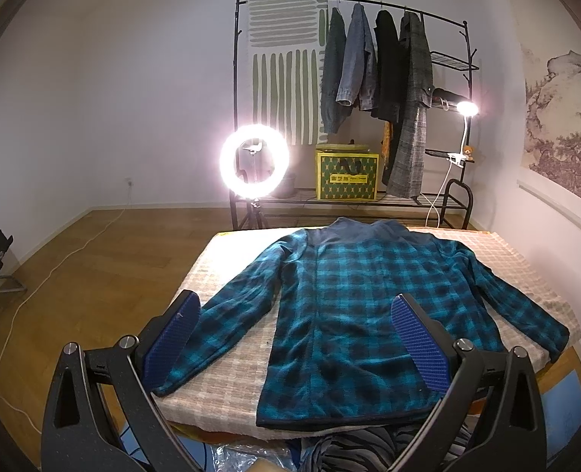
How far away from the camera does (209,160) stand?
69.74 inches

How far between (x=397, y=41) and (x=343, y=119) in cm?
53.8

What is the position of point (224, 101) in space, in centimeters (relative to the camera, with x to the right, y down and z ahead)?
(-50.7, -102.8, 153.1)

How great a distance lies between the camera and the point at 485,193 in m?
1.385

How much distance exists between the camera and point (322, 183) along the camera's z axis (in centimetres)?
126.3

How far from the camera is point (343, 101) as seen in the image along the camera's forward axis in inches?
35.40

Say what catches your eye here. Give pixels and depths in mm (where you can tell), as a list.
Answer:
- black clothes rack (468, 82)
- clip lamp (466, 110): 803 mm
- lit ring light (254, 160)
- yellow box (347, 172): 1213 mm
- beige checked cloth (231, 268): 637 mm

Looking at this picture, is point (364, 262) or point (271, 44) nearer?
point (364, 262)

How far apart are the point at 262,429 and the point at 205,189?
189.9 centimetres

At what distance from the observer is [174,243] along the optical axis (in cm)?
143.4

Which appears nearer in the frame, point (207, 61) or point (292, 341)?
point (292, 341)

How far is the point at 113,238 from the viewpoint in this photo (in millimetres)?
1470

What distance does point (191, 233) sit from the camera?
1.547 m

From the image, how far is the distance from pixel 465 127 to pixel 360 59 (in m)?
0.690

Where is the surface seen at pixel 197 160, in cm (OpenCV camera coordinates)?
(-78.4, -63.0, 178.5)

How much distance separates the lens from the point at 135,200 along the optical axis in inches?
80.95

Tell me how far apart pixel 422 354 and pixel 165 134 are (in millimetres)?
2213

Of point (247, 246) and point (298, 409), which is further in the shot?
point (247, 246)
